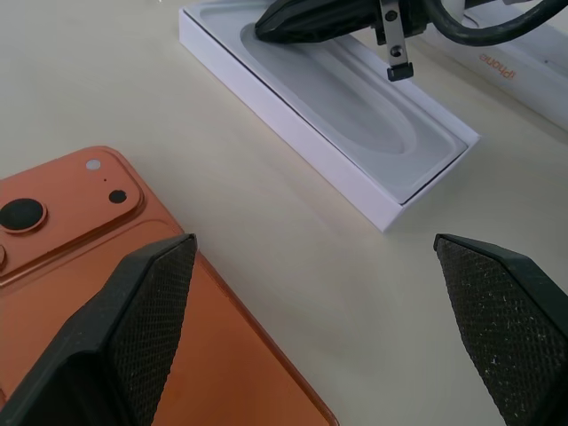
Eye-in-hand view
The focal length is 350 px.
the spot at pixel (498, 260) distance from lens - 75 millimetres
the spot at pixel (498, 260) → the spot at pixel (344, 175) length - 111 millimetres
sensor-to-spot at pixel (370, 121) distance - 219 millimetres
